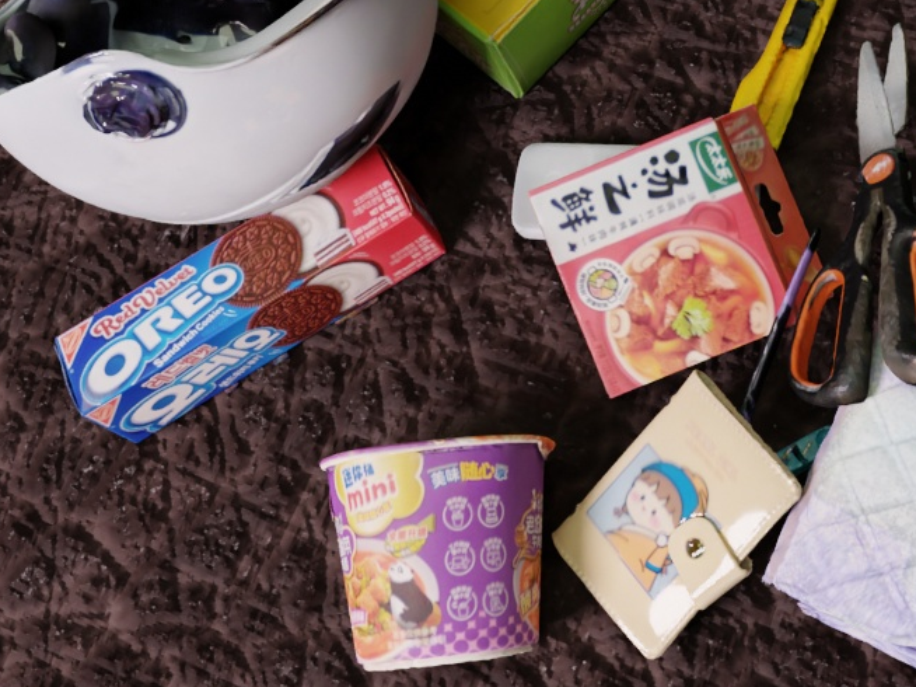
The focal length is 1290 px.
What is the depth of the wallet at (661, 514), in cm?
61.4
